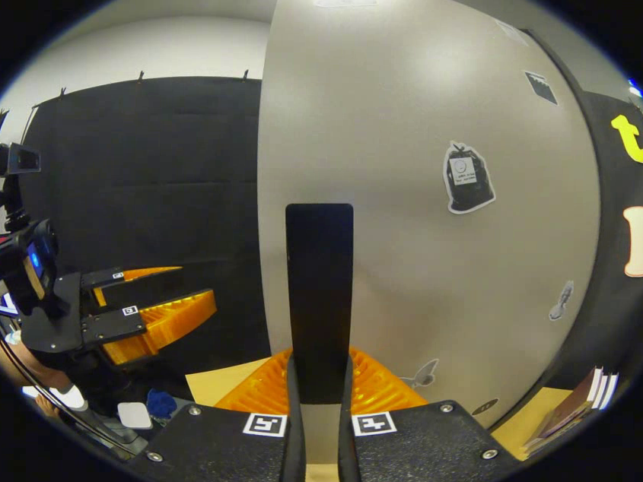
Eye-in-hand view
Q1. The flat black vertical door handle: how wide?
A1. ~2.9cm

